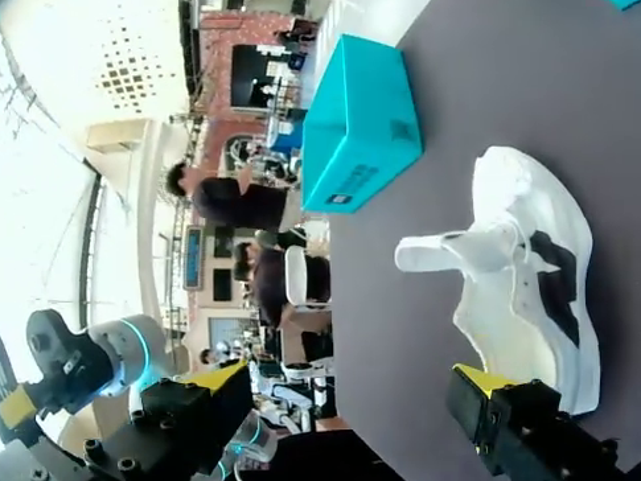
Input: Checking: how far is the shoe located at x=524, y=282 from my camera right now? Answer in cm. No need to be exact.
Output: 15 centimetres.
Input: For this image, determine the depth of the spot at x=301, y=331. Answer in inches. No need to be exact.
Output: 95 inches from the camera.
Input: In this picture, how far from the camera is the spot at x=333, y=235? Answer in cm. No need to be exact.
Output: Roughly 94 centimetres.
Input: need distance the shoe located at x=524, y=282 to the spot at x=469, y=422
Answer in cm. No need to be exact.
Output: Best guess: 12 centimetres.
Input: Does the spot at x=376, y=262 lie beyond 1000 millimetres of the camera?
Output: No
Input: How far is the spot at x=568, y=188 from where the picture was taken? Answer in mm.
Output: That's 187 millimetres.
